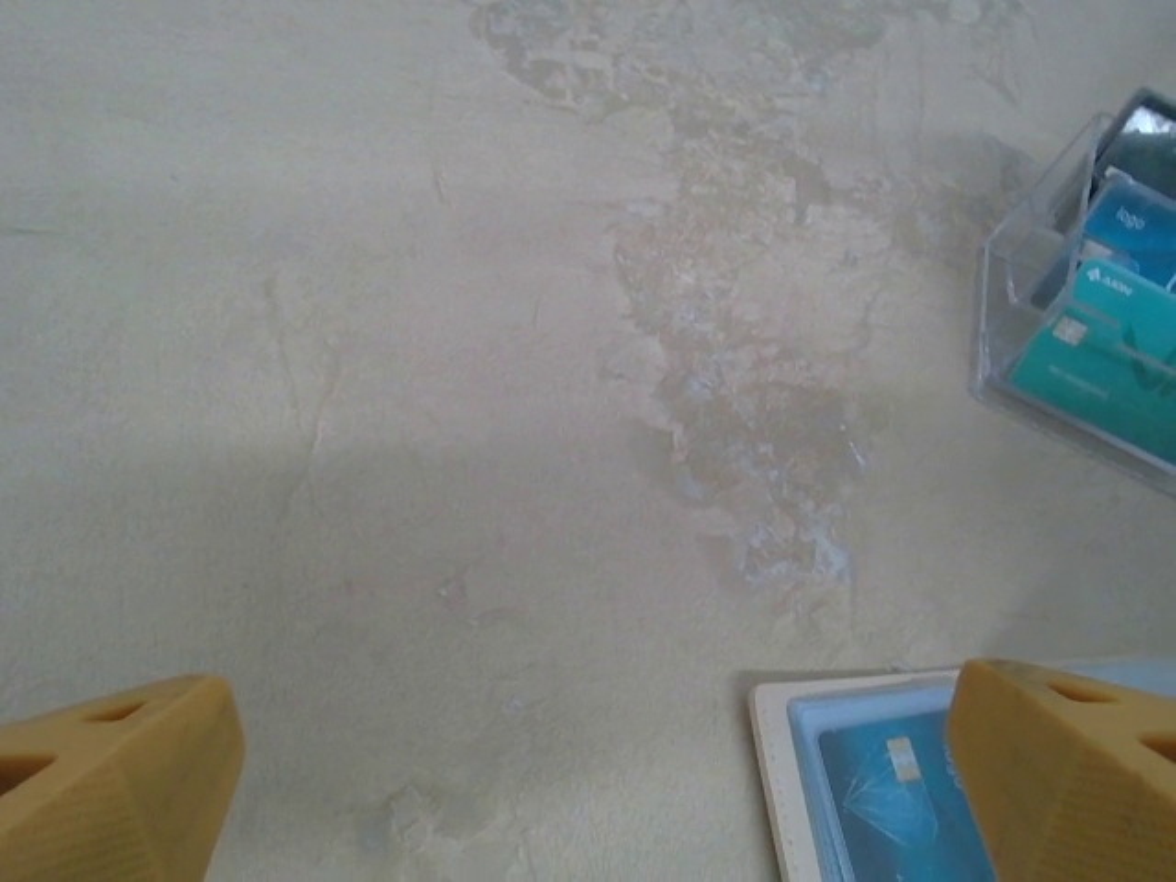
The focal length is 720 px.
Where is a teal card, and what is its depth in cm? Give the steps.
Position in the image: (1099, 362)
Edge pixels: (1090, 426), (1159, 288)
Span in the image = √((1159 - 1090)² + (426 - 288)²) = 154 px
Actual span ≈ 5.7 cm
Distance from the camera = focal length · actual span / span in the image = 720 · 5.7 / 154 = 26.6 cm
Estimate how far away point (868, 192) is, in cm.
33.4
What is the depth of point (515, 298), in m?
0.252
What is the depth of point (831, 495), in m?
0.249
